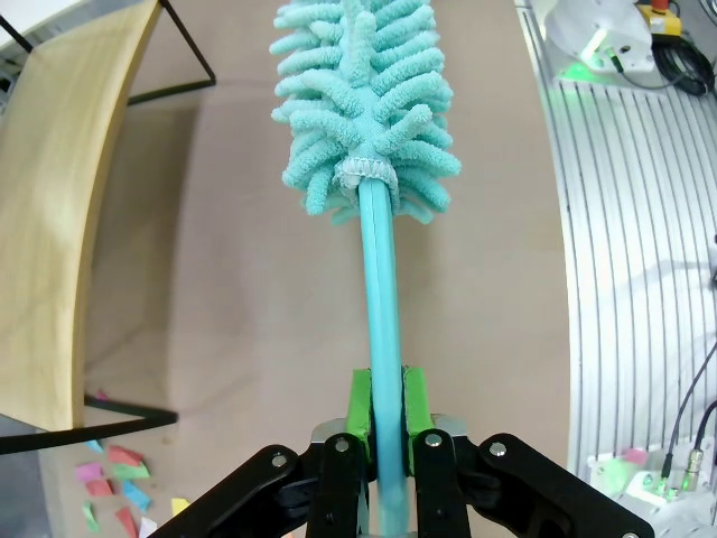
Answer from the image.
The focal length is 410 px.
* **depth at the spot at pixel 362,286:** 38.7 cm
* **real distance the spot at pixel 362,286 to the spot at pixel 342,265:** 2.9 cm
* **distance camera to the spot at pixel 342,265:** 39.3 cm
